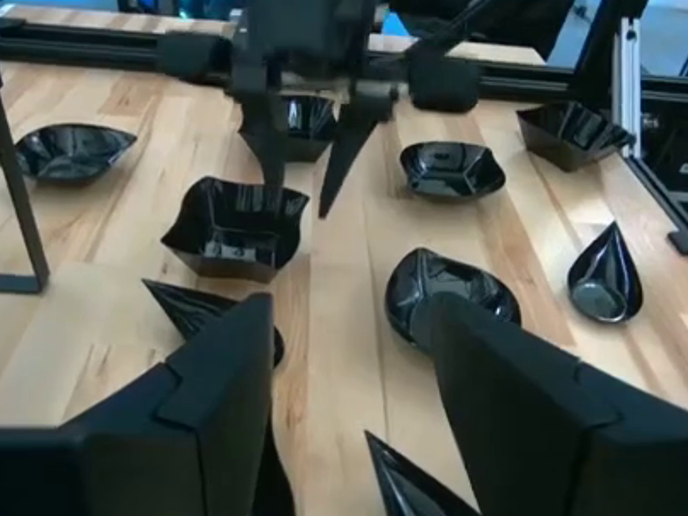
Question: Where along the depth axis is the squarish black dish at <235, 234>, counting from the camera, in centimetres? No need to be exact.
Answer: About 40 centimetres.

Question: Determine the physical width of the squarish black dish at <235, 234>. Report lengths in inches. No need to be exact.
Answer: The squarish black dish at <235, 234>: about 3 inches.

